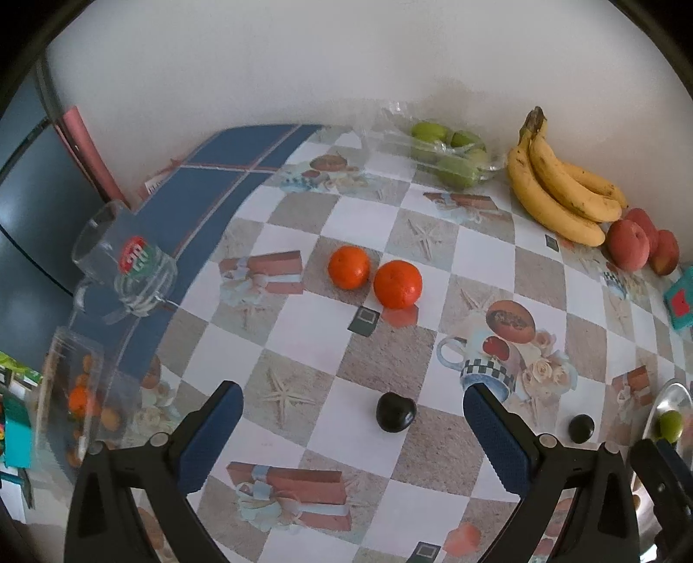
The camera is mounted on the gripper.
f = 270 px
**If the photo were rotated 180 degrees, would the dark cherry located at (395, 411) be to the right or left of the brown round fruit located at (509, 319)?**
right

**Working up from the photo's lower edge, would the dark cherry located at (395, 411) be met sooner than the small orange fruit located at (398, 284)?**
yes

**Which direction, left or right in the image, do you nudge the small orange fruit located at (398, 284) to move it farther from the brown round fruit located at (509, 319)?**
left

